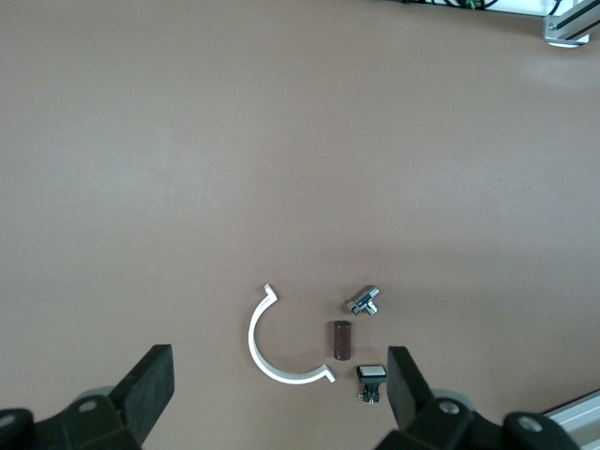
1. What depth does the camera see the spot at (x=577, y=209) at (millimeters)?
The spot at (x=577, y=209) sits about 657 mm away.
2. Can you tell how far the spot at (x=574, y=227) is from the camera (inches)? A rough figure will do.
It's 26 in away.
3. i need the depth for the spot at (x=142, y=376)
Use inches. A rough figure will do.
Its depth is about 5 in.
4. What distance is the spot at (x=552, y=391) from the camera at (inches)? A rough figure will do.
Roughly 27 in.
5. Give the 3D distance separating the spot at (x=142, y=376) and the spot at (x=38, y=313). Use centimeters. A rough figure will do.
About 60 cm apart.
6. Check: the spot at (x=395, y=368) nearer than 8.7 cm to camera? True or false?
False.
